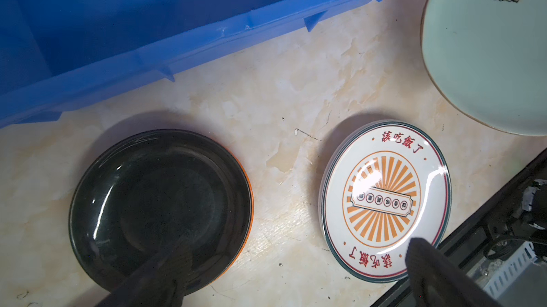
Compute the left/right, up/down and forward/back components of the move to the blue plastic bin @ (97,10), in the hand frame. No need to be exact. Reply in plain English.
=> 7 inches to the left, 3 inches up and 7 inches forward from the fingertips.
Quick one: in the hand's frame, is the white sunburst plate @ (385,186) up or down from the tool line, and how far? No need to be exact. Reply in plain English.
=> The up/down offset of the white sunburst plate @ (385,186) from the tool axis, in the end effector's frame, is 4 inches down.
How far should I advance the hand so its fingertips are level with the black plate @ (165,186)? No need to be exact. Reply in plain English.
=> Something like 5 inches.
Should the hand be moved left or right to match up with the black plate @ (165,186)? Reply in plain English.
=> It's left for the black plate @ (165,186).
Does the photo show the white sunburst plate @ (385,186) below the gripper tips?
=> No.
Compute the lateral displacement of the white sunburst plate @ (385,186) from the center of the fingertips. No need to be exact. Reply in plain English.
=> From here, 5 inches to the right.
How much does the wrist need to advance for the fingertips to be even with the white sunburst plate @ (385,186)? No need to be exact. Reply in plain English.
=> I'd say 7 inches.
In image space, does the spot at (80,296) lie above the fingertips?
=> No.
